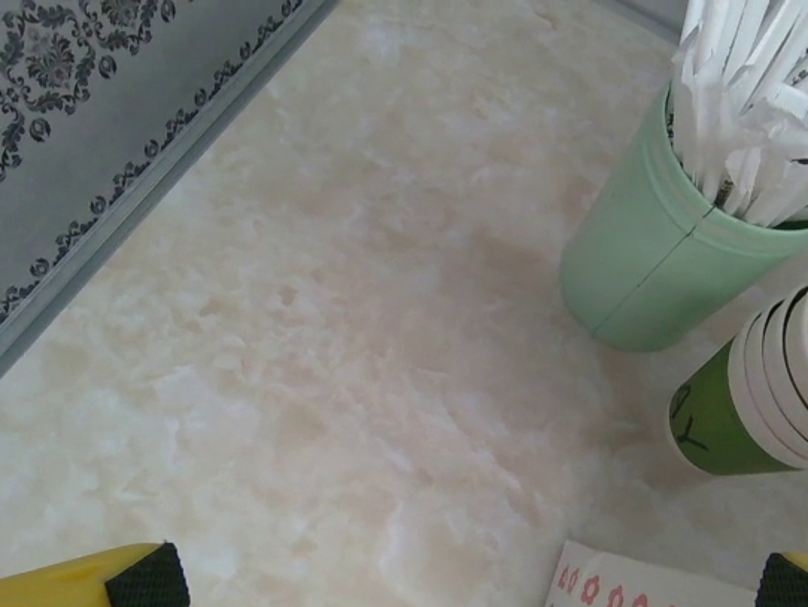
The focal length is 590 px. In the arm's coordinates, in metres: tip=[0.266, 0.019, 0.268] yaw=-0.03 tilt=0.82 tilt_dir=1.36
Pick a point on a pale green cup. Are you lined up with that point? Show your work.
Pale green cup: pixel (658, 260)
Spot straight below the gripper: (386, 575)
Offset right in the picture ≈ 0.126 m
Offset up in the picture ≈ 0.155 m
Picture right, in the arm's axes = (cos(yaw), sin(yaw)) = (cos(-0.03), sin(-0.03)) = (1.000, -0.030)
Picture up, in the arm's axes = (-sin(yaw), cos(yaw)) = (0.030, 1.000)
Move = offset right × picture right + offset up × picture up = 0.126 × (1.000, -0.030) + 0.155 × (0.030, 1.000) = (0.131, 0.151) m
Target = tip + move = (0.266, 0.019) + (0.131, 0.151) = (0.397, 0.170) m
Length of the move = √(0.131² + 0.151²) = 0.200 m
Lined up (within 0.02 m)? 0.200 ≥ 0.02, so no
